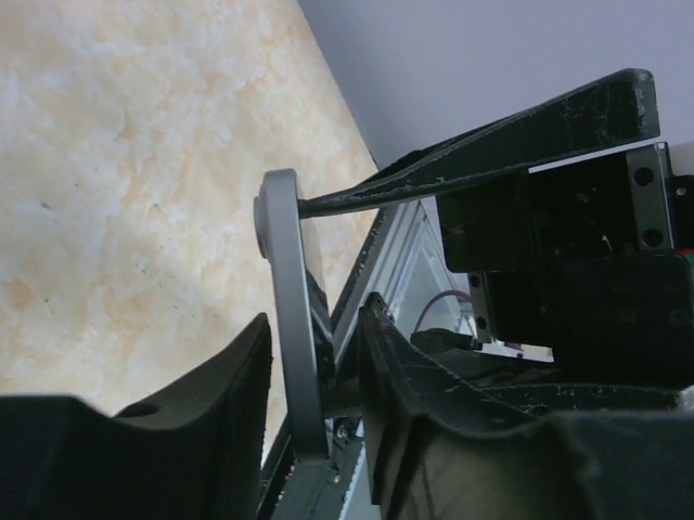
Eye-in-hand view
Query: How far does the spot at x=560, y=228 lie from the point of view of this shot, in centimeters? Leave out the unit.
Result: 18
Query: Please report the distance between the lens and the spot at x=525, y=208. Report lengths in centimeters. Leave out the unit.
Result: 18
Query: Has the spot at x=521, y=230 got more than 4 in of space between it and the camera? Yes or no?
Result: yes
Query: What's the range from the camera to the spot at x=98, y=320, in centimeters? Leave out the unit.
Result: 31
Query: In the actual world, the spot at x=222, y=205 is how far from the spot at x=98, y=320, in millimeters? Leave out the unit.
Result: 151
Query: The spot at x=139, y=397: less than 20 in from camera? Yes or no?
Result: yes
